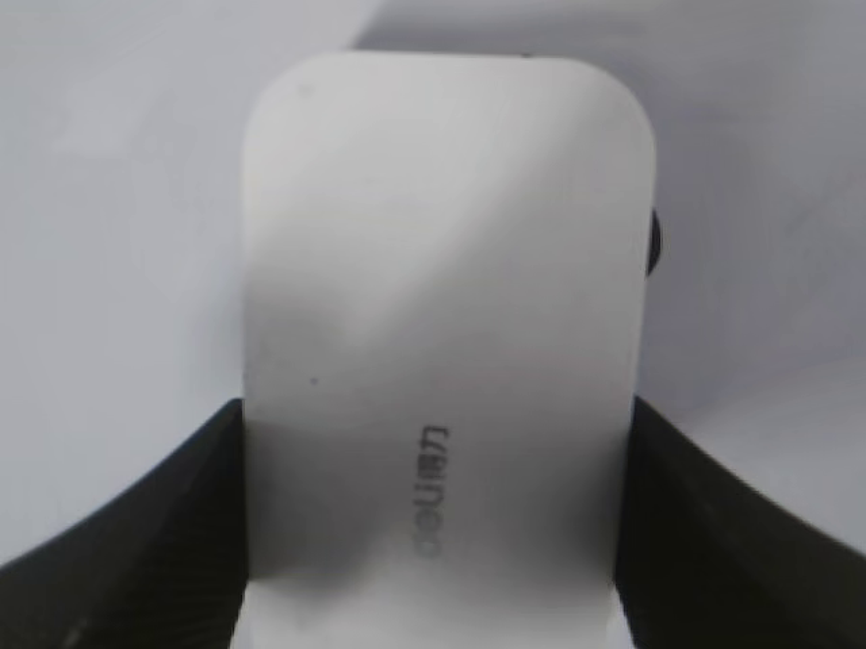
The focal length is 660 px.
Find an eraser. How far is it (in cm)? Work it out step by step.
Location: (440, 311)
Opposite edges: (245, 350), (637, 350)
Size in pixels = 637 - 245 = 392 px
Real size ≈ 6.0 cm
Depth = focal length · real size / size in pixels = 660 · 6.0 / 392 = 10.1 cm
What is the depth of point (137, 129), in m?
0.149
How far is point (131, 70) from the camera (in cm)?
14.7
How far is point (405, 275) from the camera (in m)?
0.099
